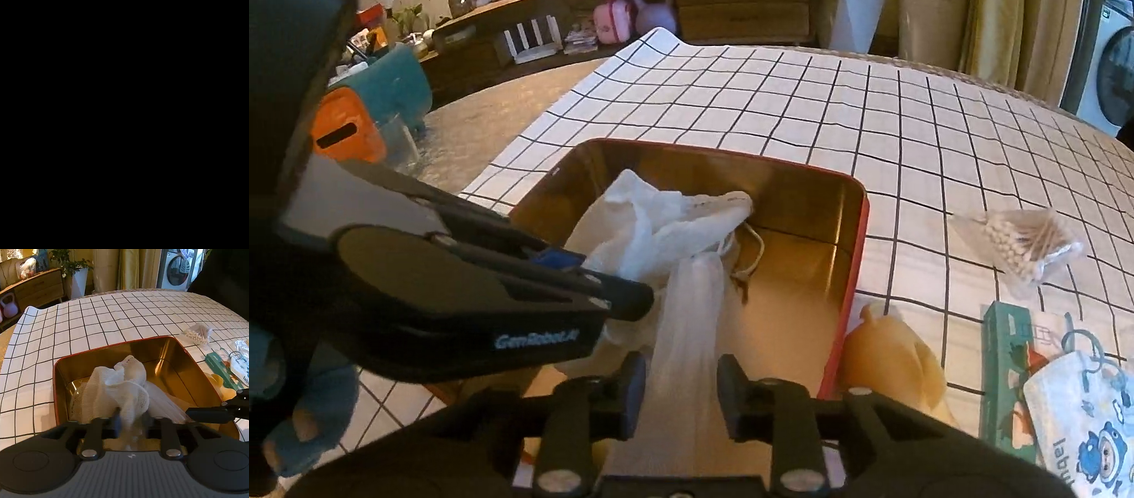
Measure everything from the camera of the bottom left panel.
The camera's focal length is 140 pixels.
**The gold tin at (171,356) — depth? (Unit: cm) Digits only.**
22.0

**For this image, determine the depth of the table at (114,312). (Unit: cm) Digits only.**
37.0

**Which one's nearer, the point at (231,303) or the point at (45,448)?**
point at (45,448)

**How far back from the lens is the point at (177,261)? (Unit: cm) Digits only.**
131.6

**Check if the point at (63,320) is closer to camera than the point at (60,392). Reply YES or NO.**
NO.

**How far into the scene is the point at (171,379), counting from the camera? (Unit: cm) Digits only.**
22.3

